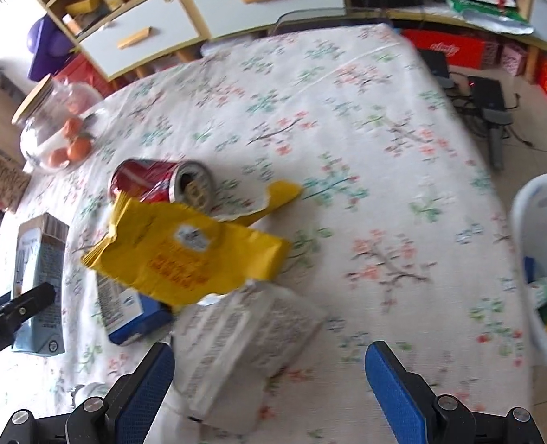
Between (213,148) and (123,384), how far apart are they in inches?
8.90

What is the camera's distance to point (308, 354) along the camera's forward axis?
159 mm

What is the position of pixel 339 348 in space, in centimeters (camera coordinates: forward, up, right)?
(15.5, -7.4, 4.0)

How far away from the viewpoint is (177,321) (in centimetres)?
15.2

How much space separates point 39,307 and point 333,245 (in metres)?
0.221

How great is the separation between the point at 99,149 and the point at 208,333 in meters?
0.311

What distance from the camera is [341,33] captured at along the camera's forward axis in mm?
310

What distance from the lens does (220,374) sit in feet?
0.450

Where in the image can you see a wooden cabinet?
[181,15]

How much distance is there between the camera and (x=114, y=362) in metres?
0.189

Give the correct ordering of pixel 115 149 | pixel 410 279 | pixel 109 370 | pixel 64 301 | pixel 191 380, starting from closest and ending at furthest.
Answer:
pixel 191 380
pixel 410 279
pixel 109 370
pixel 64 301
pixel 115 149

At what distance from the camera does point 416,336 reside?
14.5 centimetres

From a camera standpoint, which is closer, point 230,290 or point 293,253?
point 230,290

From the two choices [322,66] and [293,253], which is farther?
[322,66]

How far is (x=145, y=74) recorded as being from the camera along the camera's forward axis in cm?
83.3

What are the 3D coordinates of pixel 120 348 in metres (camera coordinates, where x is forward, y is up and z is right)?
(0.194, -0.099, -0.127)

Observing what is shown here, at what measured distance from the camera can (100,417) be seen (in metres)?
0.055

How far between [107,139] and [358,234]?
1.107ft
